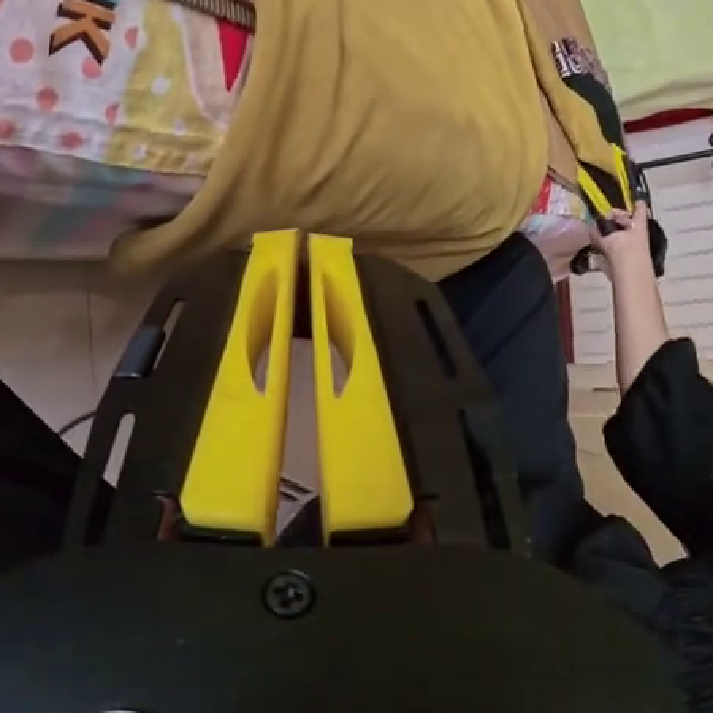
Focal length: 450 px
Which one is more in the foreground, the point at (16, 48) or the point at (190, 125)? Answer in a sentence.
The point at (16, 48) is closer.
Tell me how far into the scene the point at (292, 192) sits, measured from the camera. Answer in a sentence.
It's 23.9 centimeters away.
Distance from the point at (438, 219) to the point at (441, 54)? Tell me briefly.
Straight line: 14.4 centimeters.
